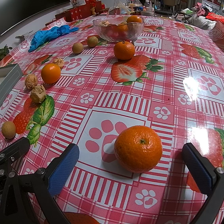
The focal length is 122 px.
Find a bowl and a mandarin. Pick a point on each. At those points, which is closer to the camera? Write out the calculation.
Bowl: at (118, 28), depth: about 21.6 cm
Mandarin: at (138, 149), depth: about 8.2 cm
Comparison: 8.2 < 21.6
Answer: mandarin
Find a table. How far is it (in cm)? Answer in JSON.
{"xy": [208, 85], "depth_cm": 16.8}
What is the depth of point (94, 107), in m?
0.146
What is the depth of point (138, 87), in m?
0.163
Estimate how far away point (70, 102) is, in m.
0.151
